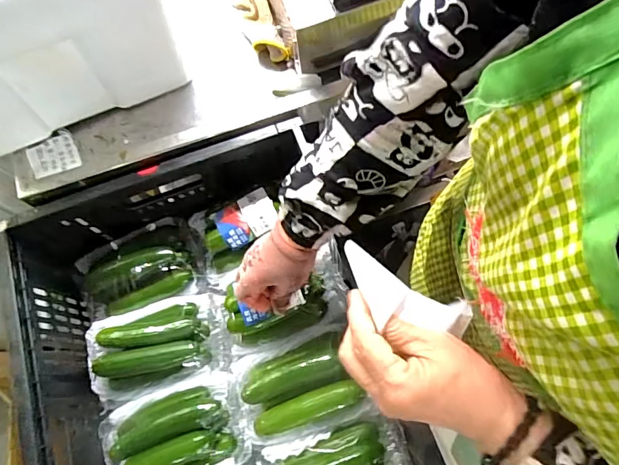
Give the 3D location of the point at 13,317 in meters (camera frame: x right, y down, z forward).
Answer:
(-0.331, 0.095, 0.486)

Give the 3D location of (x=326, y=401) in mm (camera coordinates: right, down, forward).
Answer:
(20, 199, 513)

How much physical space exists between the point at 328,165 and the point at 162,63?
273 mm

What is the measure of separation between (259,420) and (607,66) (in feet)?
1.606

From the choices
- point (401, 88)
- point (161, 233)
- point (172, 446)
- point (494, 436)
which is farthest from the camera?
point (161, 233)

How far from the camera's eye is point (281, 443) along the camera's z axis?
525 millimetres

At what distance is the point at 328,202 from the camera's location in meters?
0.418

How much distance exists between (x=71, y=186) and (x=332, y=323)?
36.7 cm

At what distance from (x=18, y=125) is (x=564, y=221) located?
558 mm

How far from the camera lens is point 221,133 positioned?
53.4 centimetres

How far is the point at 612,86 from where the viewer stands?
6.54 inches

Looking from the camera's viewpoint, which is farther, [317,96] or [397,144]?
[317,96]

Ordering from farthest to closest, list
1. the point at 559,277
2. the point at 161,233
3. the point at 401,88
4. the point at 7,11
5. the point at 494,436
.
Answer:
1. the point at 161,233
2. the point at 7,11
3. the point at 401,88
4. the point at 494,436
5. the point at 559,277

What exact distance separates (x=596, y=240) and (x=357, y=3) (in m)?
0.409

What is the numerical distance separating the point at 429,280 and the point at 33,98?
0.516 meters

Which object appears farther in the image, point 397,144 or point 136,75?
point 136,75

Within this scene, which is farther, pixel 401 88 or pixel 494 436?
pixel 401 88

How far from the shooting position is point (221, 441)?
0.515 meters

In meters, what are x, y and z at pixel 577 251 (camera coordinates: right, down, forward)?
(0.108, 0.008, 0.176)

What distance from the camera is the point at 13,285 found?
1.620 ft

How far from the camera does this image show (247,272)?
48.8 centimetres

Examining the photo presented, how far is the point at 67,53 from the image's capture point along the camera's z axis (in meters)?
0.443

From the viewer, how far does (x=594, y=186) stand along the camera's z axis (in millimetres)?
166
